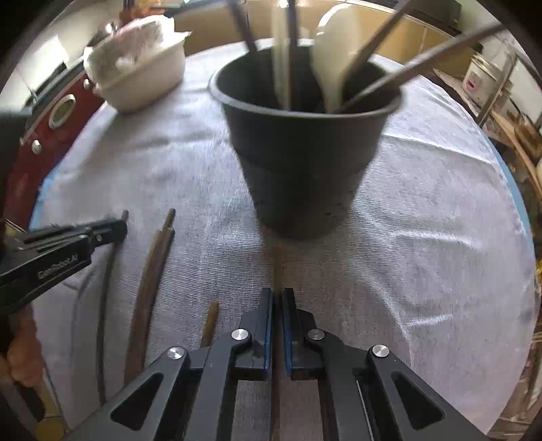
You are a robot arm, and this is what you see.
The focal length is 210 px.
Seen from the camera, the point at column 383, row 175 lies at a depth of 16 cm.
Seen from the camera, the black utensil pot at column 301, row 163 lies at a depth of 7 cm.
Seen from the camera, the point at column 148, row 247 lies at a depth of 15 cm.
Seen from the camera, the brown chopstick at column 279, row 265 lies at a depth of 14 cm.
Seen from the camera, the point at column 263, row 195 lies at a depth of 10 cm.
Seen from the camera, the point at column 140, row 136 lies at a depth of 21 cm.
